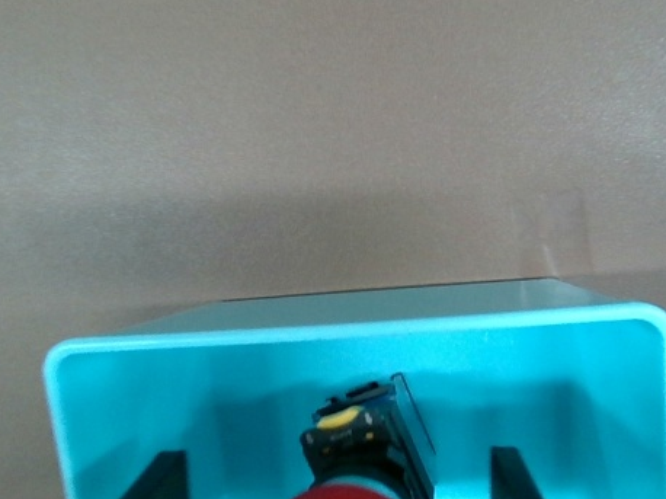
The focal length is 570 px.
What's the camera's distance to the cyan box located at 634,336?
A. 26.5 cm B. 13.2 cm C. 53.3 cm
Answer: B
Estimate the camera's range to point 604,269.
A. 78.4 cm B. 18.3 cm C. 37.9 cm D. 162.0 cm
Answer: B
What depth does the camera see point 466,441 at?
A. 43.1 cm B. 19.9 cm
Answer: B
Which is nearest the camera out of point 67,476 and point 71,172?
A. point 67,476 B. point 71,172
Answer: A
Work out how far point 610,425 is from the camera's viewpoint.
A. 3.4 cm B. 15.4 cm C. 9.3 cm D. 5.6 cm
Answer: B
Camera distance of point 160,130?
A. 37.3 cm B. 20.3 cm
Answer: B
